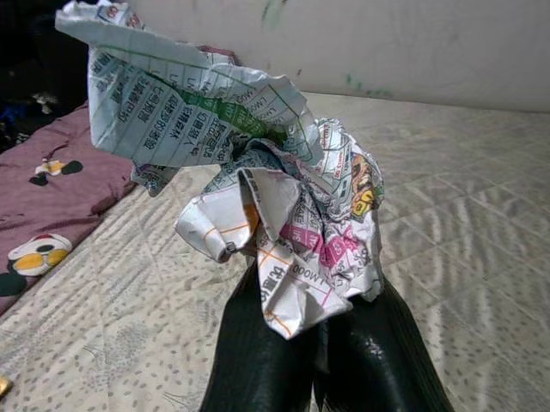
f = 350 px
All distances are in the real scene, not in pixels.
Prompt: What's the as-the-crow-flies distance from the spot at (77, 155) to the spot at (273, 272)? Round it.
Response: 101 centimetres

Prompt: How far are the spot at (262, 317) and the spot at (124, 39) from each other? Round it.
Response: 6 centimetres

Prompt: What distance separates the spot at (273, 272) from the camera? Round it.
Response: 6 centimetres

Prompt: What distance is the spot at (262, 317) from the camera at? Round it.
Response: 6 centimetres

